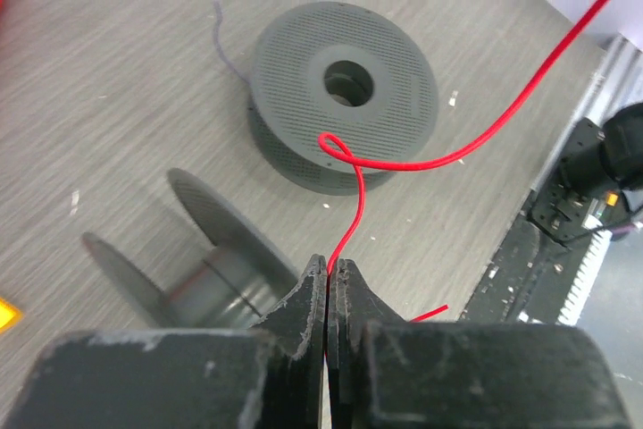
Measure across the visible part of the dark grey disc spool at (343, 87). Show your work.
Real size: about 20.4 cm
Endpoints: (257, 141), (414, 44)
Apparent size = sqrt((414 - 257)^2 + (141 - 44)^2) = 185 px
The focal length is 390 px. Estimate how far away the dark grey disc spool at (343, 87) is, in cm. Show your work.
Depth = focal length * real size / apparent size = 390 * 20.4 / 185 = 43.0 cm
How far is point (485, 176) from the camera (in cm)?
48.6
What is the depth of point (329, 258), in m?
0.404
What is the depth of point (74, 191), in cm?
35.9
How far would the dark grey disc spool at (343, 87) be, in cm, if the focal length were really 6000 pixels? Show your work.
Depth = focal length * real size / apparent size = 6000 * 20.4 / 185 = 661.6 cm
